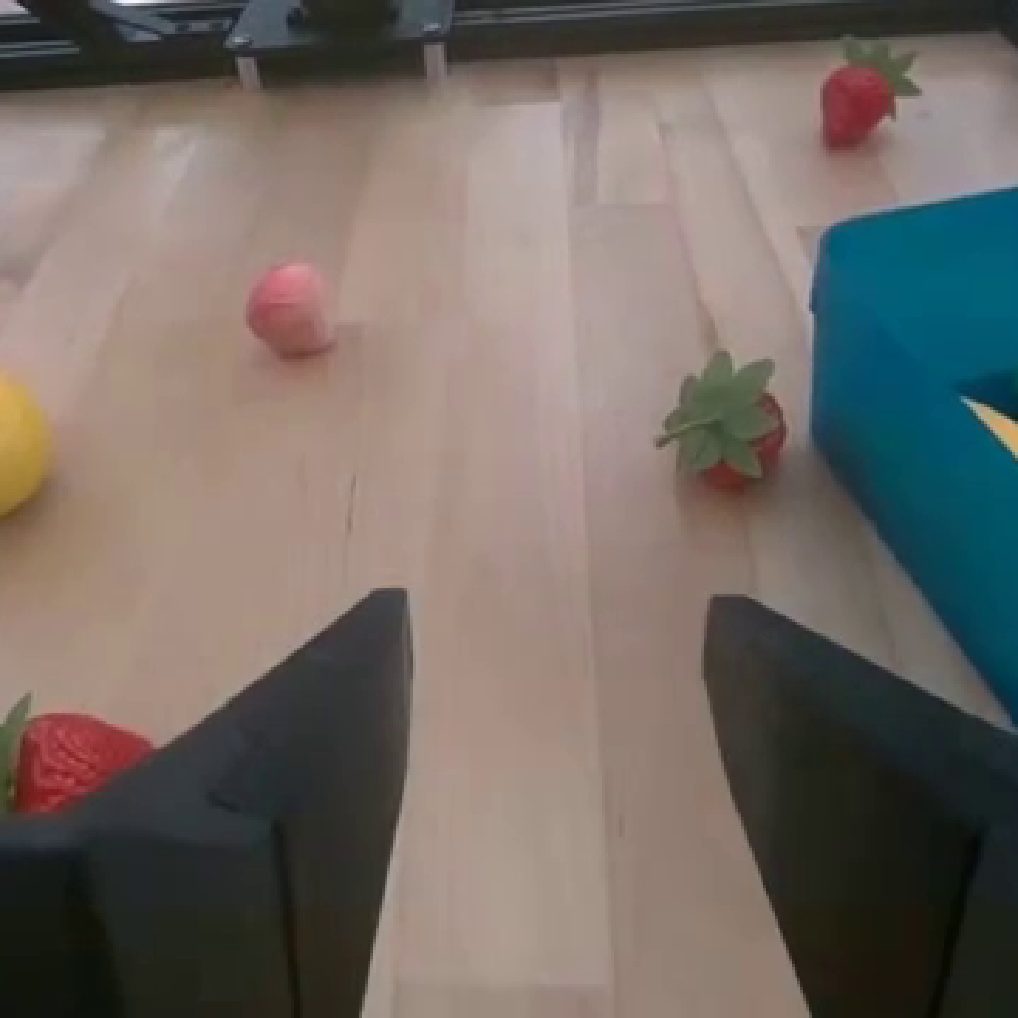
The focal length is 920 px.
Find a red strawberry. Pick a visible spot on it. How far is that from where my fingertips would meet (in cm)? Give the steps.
Where the fingertips would meet: pixel (556, 660), depth ≈ 10.9 cm
Red strawberry: pixel (861, 89), depth ≈ 41.3 cm
Ahead = object depth − fingertip depth = 41.3 − 10.9 = 30.4 cm
Right of the fingertips ≈ 16.8 cm
Down from the fingertips ≈ -20.6 cm
Distance = √(ahead² + right² + down²) = √(30.4² + 16.8² + (-20.6)²) = 40.4 cm
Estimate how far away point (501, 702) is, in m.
0.244
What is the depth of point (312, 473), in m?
0.309
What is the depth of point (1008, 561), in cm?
21.8
